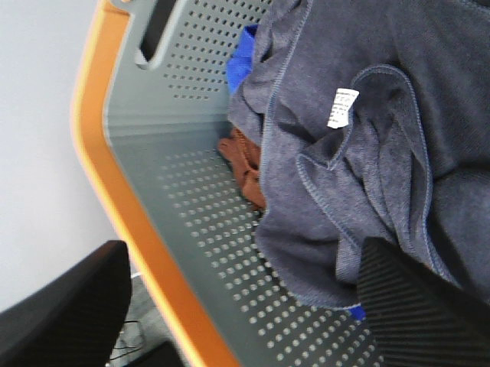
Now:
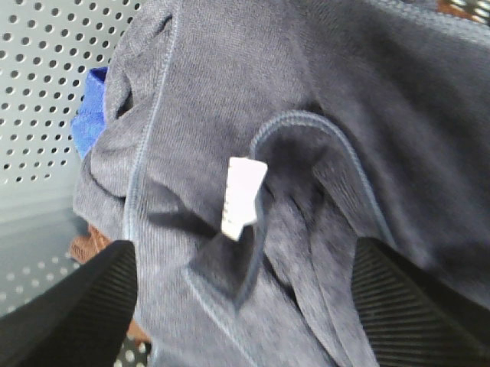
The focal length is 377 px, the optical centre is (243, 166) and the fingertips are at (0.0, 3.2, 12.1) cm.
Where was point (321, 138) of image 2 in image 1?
[397, 83]
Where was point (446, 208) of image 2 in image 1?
[469, 133]
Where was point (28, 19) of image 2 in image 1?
out of view
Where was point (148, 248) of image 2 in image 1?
[276, 143]
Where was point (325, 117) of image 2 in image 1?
[400, 69]
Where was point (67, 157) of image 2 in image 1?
[220, 86]
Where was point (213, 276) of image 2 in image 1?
[316, 156]
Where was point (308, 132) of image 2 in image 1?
[388, 78]
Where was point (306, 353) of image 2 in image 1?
[365, 214]
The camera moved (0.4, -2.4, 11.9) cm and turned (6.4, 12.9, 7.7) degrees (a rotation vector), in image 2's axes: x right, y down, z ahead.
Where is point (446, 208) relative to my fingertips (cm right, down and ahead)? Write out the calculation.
Same point in image 1: (469, 133)
Lens distortion: small
Corrected for the turn = (469, 133) rotated by (-6.4, -12.9, -7.7) degrees = (362, 155)
Disparity in x = 362 - 446 = -84 px
Pixels from centre = 362 - 243 = 119 px
Depth = (focal length · move right - pixels from centre · move ahead) / disparity = (377 · 0.4 - 119 · 11.9) / (-84) = (150.8 - 1416.1) / (-84) = -1265.3 / (-84) = 15.1 cm
Right of the camera = (x - centre x) · depth / focal length = (446 - 243) · 15.1 / 377 = 8.1 cm
Down from the camera = (y - centre y) · depth / focal length = (208 - 166) · 15.1 / 377 = 1.7 cm
Offset = (right, down, depth) - fingertips = (8.1, 1.7, 15.1) - (0.0, 3.2, 12.1) = (8.1, -1.5, 3.0) cm
Would closing now pinch that exact spot? no
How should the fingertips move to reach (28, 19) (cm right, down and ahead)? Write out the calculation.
Same point in image 1: out of view, so can't triangulate
Depth ≈ 20.4 cm
Right of the camera = (x - centre x) · depth / focal length = (28 - 243) · 20.4 / 377 = -11.6 cm
Down from the camera = (y - centre y) · depth / focal length = (19 - 166) · 20.4 / 377 = -8.0 cm
Offset = (right, down, depth) - fingertips = (-11.6, -8.0, 20.4) - (0.0, 3.2, 12.1) = (-11.6, -11.2, 8.3) cm
Would closing now pinch that exact spot? no
